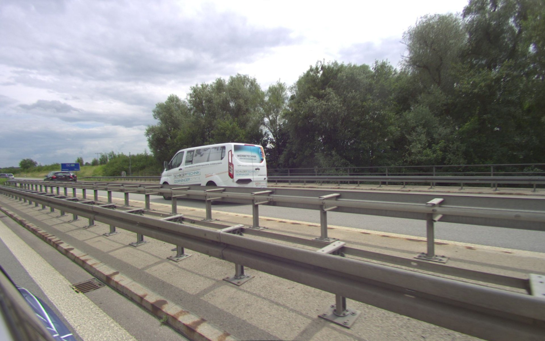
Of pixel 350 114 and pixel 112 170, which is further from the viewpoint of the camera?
pixel 112 170

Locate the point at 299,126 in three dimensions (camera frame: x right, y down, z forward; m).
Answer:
(2.91, -3.88, 26.00)

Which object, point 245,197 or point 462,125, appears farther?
point 462,125

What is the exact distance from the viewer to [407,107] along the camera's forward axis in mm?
32695

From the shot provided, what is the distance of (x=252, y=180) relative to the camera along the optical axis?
25.8 feet

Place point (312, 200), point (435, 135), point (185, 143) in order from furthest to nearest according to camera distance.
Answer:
point (185, 143)
point (435, 135)
point (312, 200)

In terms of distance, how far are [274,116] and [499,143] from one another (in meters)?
21.8

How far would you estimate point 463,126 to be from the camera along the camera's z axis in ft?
80.9

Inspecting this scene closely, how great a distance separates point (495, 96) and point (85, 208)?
32.1 meters

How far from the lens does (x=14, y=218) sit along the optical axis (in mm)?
9411

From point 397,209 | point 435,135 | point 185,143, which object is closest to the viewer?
point 397,209

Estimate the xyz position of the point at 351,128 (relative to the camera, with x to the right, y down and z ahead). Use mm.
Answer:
(7366, -3523, 25095)

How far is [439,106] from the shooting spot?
90.7ft

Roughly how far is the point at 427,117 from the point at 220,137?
21.5m

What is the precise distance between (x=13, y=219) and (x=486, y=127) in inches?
1286

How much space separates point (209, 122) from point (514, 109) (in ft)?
110

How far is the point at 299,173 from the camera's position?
6.98 m

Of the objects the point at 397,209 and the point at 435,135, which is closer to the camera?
the point at 397,209

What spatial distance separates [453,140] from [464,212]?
26.6m

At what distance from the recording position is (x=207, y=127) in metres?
37.1

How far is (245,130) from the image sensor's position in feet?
124

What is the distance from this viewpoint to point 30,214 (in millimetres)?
9689

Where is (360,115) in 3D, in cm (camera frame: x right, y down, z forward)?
(834, -477, 2576)
